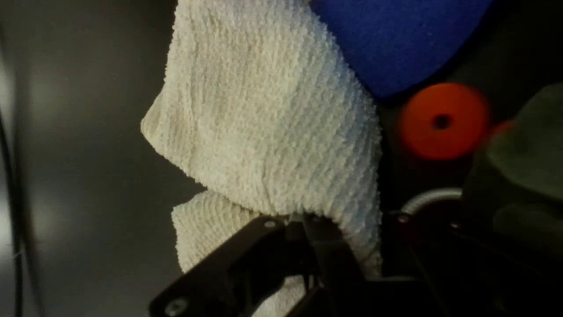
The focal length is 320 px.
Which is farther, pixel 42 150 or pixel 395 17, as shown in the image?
pixel 42 150

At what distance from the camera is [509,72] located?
0.140m

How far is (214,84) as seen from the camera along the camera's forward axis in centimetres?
15.4

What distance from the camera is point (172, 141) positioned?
166 millimetres

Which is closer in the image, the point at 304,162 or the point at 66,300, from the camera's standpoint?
the point at 304,162

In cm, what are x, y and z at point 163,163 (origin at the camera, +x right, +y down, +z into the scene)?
(-8.8, 0.2, 23.9)

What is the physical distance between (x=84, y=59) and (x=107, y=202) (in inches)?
4.90

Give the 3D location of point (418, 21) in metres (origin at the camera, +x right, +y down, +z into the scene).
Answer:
(0.061, -0.063, 0.146)

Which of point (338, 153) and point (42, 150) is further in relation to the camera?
point (42, 150)

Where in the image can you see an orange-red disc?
(444, 121)

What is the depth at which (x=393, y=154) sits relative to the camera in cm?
16.5

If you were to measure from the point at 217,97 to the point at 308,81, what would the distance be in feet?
0.151

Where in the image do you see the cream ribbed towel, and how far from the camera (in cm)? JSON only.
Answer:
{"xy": [268, 110], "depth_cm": 14.1}

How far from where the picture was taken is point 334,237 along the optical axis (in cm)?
11.1

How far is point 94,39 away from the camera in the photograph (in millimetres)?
269

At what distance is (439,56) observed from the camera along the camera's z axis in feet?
0.480

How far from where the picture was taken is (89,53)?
0.274m

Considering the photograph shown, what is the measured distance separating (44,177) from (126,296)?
15.3cm

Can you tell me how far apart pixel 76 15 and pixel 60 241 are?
21.2 cm
